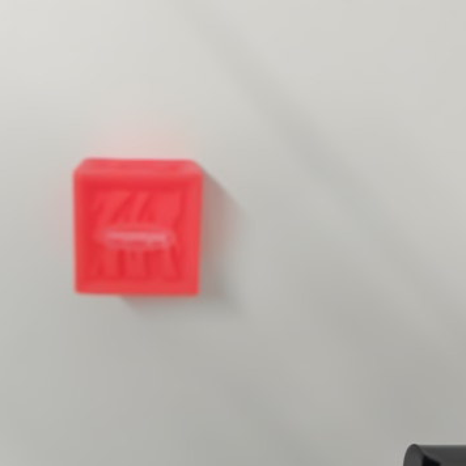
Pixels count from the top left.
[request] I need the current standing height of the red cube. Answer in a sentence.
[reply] Its top is 49mm up.
